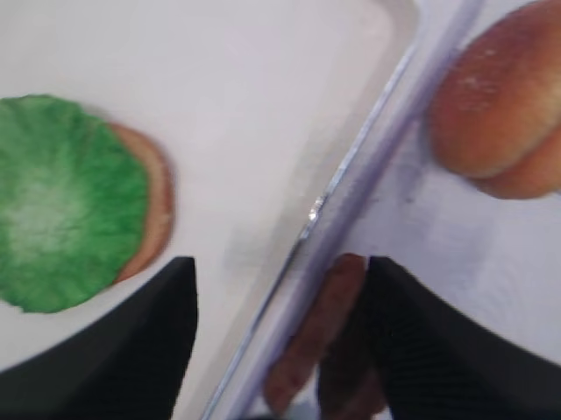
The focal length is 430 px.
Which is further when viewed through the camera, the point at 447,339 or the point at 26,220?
the point at 26,220

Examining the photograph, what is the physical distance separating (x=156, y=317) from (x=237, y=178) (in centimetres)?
18.5

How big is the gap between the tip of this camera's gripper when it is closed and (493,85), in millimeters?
132

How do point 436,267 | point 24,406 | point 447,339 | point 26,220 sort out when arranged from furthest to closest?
1. point 436,267
2. point 26,220
3. point 447,339
4. point 24,406

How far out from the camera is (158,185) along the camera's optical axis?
10.13 inches

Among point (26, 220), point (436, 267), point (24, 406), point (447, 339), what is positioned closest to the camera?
point (24, 406)

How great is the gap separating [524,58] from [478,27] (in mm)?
104

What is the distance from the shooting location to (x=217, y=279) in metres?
0.275

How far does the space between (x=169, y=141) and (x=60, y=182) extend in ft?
0.214

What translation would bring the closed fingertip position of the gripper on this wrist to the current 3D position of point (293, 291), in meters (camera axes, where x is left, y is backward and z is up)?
(-0.007, -0.155, -0.037)

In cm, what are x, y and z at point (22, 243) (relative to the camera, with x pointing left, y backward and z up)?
(14.9, -24.7, -2.7)

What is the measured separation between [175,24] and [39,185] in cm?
12.4

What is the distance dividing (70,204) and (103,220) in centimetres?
2.0

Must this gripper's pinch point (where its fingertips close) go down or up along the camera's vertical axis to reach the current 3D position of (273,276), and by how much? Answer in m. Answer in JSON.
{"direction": "down", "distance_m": 0.027}

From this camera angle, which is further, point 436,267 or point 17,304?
point 436,267

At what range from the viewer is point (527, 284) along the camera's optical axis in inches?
11.21

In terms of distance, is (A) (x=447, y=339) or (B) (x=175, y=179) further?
(B) (x=175, y=179)

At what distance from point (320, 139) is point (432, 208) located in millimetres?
85

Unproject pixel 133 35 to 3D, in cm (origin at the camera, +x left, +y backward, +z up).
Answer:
(9.0, -25.9, 9.7)

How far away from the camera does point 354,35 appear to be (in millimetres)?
265

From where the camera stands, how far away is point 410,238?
0.913 feet

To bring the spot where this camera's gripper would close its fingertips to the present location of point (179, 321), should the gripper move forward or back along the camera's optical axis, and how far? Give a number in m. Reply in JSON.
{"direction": "back", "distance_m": 0.020}

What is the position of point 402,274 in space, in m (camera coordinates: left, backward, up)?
(-0.030, -0.106, -0.019)

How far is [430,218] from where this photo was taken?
0.277m

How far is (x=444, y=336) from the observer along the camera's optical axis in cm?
7.8

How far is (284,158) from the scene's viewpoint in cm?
27.0

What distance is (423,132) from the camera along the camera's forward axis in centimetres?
27.0
